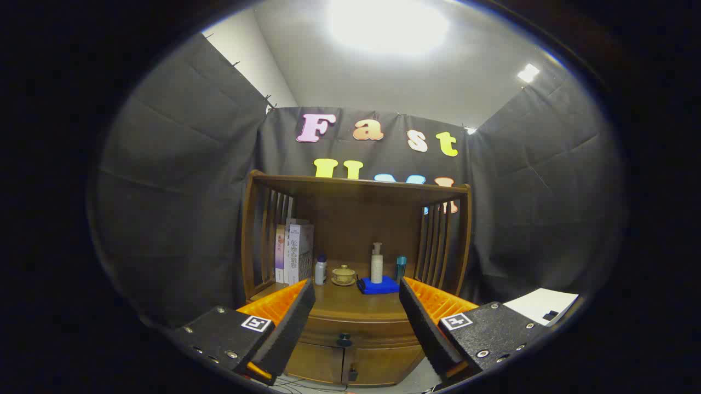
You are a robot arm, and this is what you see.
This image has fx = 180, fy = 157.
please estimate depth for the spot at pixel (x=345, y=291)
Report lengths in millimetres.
533 millimetres or so.

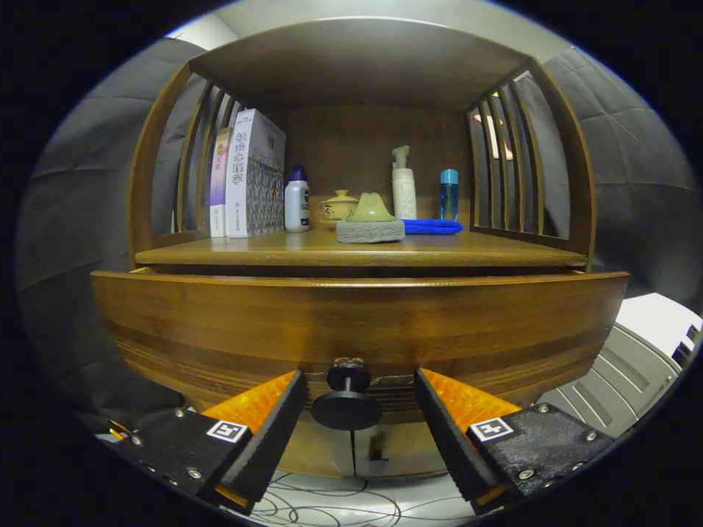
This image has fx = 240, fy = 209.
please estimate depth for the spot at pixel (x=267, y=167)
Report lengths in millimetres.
383 millimetres or so.

